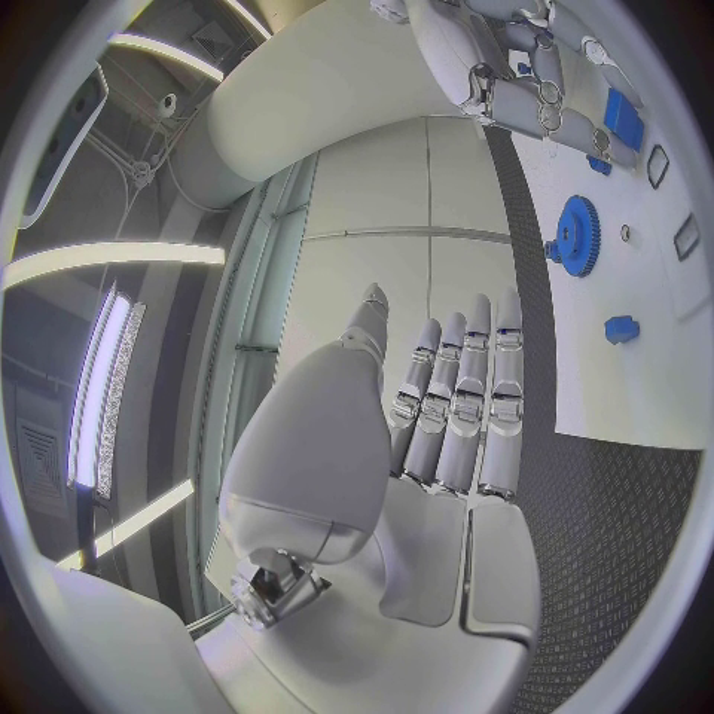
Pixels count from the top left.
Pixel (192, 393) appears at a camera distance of 140.9 cm.
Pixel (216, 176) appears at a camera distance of 117.4 cm.
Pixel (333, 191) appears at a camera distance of 125.8 cm.
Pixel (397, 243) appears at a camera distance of 106.1 cm.
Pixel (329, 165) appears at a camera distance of 130.6 cm.
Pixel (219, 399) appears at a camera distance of 168.8 cm.
